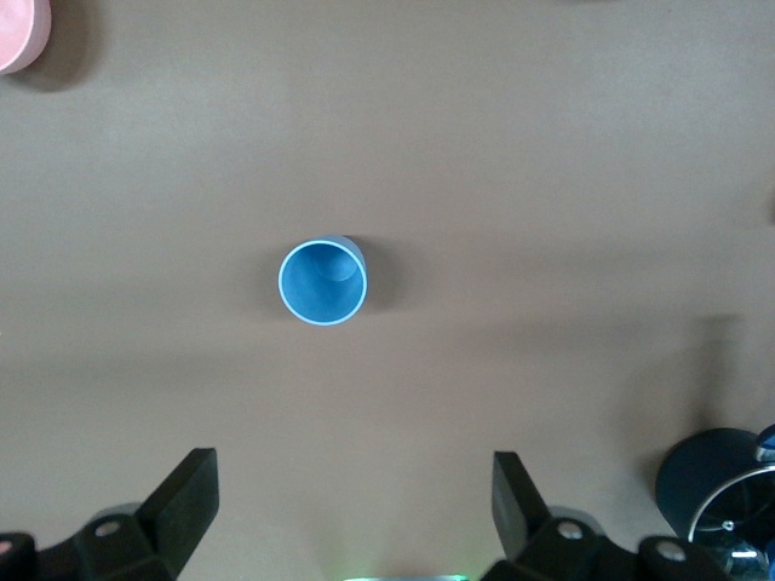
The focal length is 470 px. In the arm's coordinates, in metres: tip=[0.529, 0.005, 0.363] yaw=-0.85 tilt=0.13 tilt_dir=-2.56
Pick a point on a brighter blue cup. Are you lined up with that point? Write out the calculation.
Brighter blue cup: pixel (321, 279)
Going straight down, the gripper lands at: (383, 266)
Error right in the picture ≈ -0.069 m
Error up in the picture ≈ -0.013 m
Picture right, in the arm's axes = (cos(yaw), sin(yaw)) = (cos(-0.85), sin(-0.85)) = (0.660, -0.751)
Picture up, in the arm's axes = (-sin(yaw), cos(yaw)) = (0.751, 0.660)
Move = error right × picture right + error up × picture up = -0.069 × (0.660, -0.751) + (-0.013) × (0.751, 0.660) = (-0.055, 0.043) m
Target = tip + move = (0.529, 0.005) + (-0.055, 0.043) = (0.474, 0.048) m
Length of the move = √((-0.055)² + 0.043²) = 0.070 m
Lined up (within 0.02 m)? 0.070 ≥ 0.02, so no
